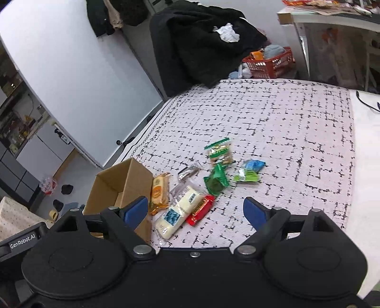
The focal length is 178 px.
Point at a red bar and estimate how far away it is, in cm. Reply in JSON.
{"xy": [201, 209], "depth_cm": 31.4}
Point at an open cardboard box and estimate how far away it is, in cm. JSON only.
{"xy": [133, 175], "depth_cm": 36.7}
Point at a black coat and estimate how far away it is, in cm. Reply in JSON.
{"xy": [202, 43], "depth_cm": 56.2}
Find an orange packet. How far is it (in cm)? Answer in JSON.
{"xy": [159, 192], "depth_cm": 39.1}
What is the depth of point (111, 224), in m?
0.072
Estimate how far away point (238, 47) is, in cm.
60.1
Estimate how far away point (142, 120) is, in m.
1.635
